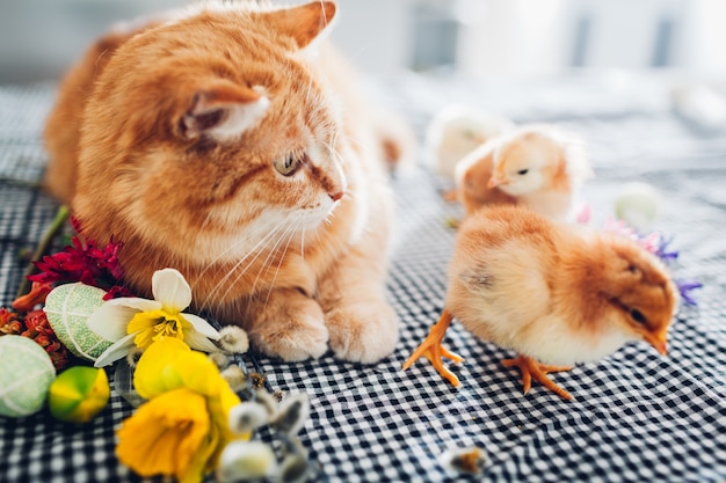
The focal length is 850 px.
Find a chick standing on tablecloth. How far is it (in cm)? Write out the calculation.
Pixel: (550, 293)
Endpoints: (448, 288), (675, 298)
Apparent span = √((675 − 448)² + (298 − 288)²) = 227 px
Actual span ≈ 9.7 cm
Distance = focal length × actual span ÷ apparent span = 850 × 9.7 ÷ 227 = 36.3 cm
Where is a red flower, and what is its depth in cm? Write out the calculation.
Pixel: (81, 264)
Endpoints: (28, 277), (117, 261)
Apparent span = √((117 − 28)² + (277 − 261)²) = 90 px
Actual span ≈ 4.2 cm
Distance = focal length × actual span ÷ apparent span = 850 × 4.2 ÷ 90 = 39.7 cm
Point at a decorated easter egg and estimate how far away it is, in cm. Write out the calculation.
Pixel: (75, 319)
Endpoints: (64, 285), (91, 359)
Apparent span = √((91 − 64)² + (359 − 285)²) = 79 px
Actual span ≈ 3.5 cm
Distance = focal length × actual span ÷ apparent span = 850 × 3.5 ÷ 79 = 37.7 cm
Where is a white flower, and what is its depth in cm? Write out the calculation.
Pixel: (152, 319)
Endpoints: (91, 329), (203, 319)
Apparent span = √((203 − 91)² + (329 − 319)²) = 112 px
Actual span ≈ 5.0 cm
Distance = focal length × actual span ÷ apparent span = 850 × 5.0 ÷ 112 = 37.9 cm
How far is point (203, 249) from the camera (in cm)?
38.7
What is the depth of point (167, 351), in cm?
35.6
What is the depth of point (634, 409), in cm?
39.0
